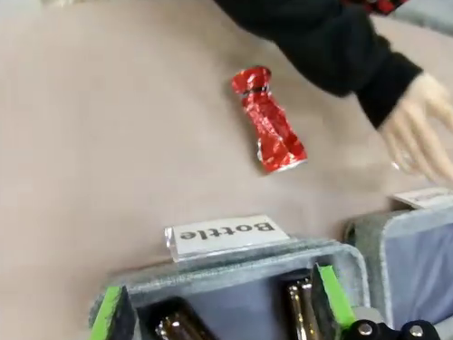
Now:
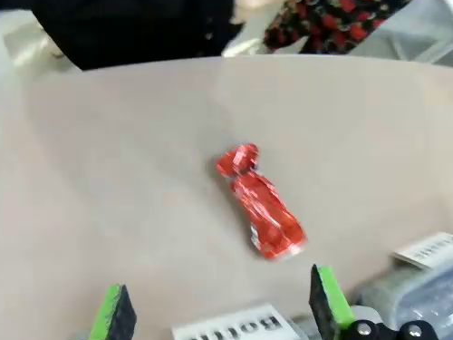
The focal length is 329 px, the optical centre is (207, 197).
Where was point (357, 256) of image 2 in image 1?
[355, 188]
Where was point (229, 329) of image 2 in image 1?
[225, 228]
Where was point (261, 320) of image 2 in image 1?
[255, 224]
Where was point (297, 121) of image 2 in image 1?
hidden
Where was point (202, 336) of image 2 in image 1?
[199, 231]
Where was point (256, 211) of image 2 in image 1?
[264, 127]
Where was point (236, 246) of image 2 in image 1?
[242, 157]
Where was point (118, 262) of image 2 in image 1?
[132, 157]
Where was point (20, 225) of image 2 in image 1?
[48, 119]
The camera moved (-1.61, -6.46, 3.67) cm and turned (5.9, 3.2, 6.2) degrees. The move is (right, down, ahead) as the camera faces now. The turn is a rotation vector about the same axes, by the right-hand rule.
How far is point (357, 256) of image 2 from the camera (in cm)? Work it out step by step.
In image 1: (355, 188)
Lens distortion: too large to triangulate
Estimated depth ≈ 39.2 cm
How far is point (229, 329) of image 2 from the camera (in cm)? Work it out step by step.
In image 1: (225, 228)
Lens distortion: too large to triangulate
Estimated depth ≈ 31.4 cm
